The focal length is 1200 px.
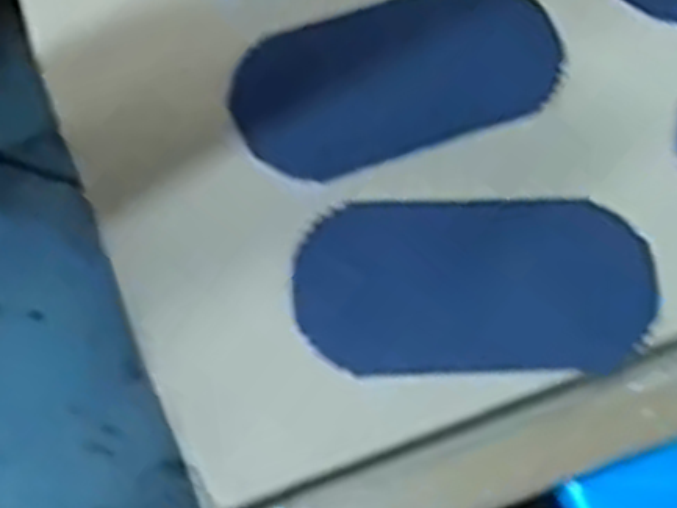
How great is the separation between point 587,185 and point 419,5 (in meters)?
0.099

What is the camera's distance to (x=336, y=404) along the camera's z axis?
0.422 metres

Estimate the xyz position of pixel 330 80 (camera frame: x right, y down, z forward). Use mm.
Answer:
(-3, -67, 463)

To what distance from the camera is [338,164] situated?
451 mm

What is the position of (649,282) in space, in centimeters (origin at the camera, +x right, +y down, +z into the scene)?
(11.4, 1.0, 44.5)

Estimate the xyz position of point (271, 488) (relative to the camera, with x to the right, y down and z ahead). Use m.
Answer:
(-0.023, 0.080, 0.411)

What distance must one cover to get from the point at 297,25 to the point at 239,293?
11.4cm

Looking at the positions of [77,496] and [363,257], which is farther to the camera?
[77,496]

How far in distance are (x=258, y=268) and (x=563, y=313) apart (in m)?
0.112

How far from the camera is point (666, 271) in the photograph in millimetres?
450

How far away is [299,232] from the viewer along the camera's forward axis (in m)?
0.441

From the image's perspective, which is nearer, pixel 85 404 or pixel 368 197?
pixel 368 197

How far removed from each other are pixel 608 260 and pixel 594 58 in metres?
0.086

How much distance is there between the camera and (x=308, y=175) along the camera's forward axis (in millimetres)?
449

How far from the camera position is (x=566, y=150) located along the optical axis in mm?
464

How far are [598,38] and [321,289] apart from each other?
6.15 inches

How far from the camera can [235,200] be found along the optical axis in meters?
0.443

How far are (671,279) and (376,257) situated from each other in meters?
0.110

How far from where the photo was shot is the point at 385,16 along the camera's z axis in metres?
0.478

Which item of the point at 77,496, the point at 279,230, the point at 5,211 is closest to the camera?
the point at 279,230

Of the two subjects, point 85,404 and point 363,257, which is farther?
point 85,404

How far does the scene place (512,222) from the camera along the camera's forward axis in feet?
1.480

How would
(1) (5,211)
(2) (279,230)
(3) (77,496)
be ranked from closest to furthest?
(2) (279,230), (3) (77,496), (1) (5,211)
